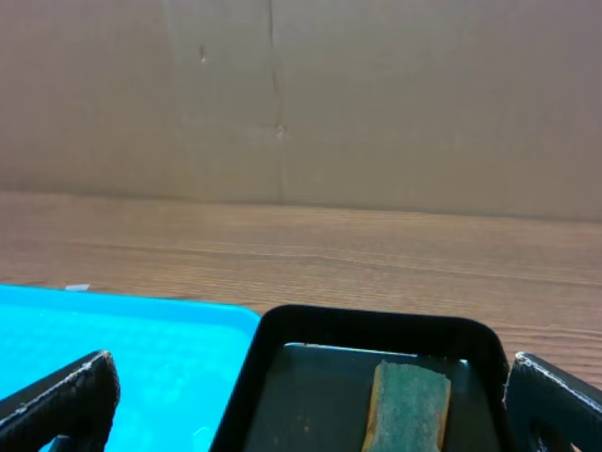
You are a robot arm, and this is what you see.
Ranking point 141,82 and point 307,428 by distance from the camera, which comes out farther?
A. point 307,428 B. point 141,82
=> B
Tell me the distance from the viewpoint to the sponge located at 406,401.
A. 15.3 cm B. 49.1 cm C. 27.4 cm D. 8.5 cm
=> C
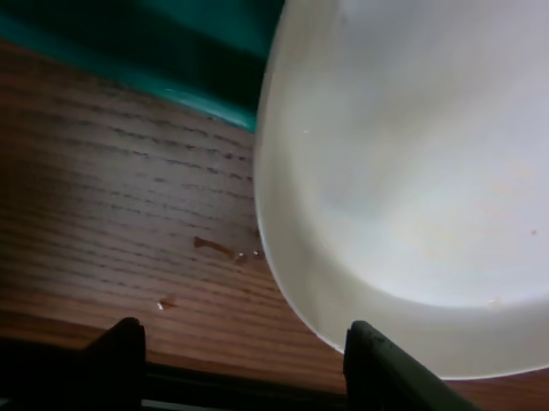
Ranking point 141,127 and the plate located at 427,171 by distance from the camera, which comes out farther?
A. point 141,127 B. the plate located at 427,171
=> B
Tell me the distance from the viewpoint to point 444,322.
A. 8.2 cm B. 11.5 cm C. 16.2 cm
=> C
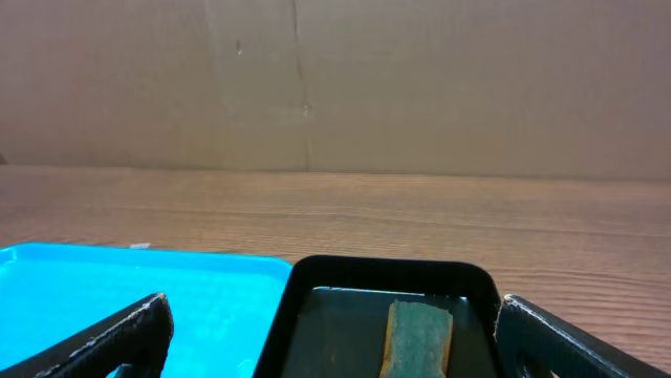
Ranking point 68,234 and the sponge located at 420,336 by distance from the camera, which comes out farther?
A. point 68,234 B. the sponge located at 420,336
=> A
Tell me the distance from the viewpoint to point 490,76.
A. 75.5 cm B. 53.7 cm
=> B
